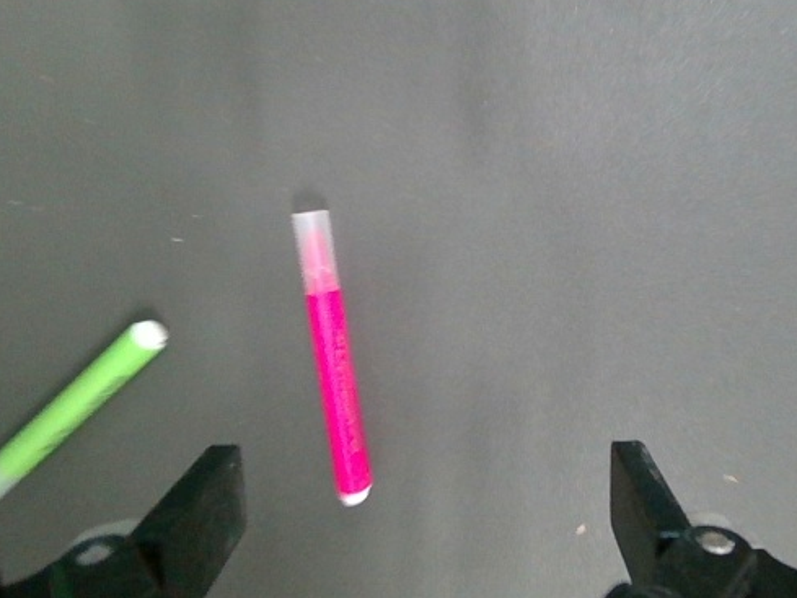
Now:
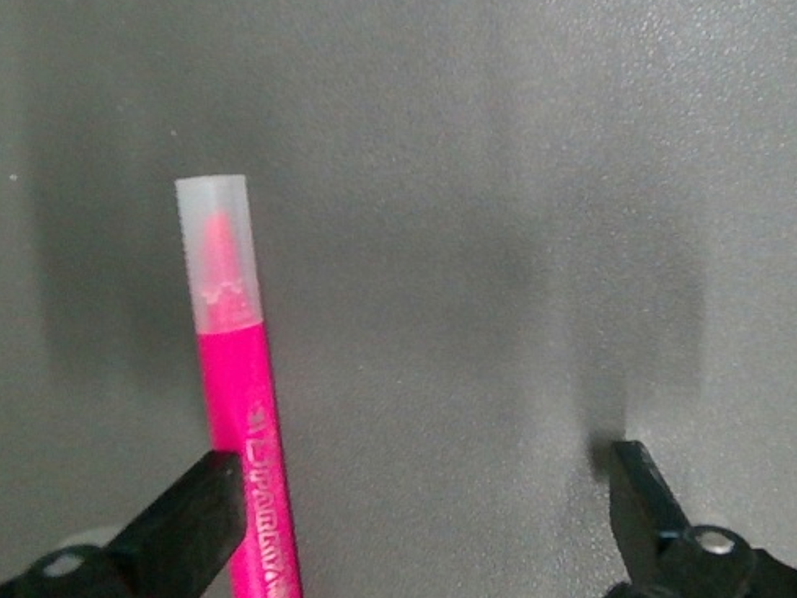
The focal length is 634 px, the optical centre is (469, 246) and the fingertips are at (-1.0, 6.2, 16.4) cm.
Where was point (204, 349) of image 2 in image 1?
[308, 307]
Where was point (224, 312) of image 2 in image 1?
[321, 282]
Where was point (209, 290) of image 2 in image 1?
[313, 271]
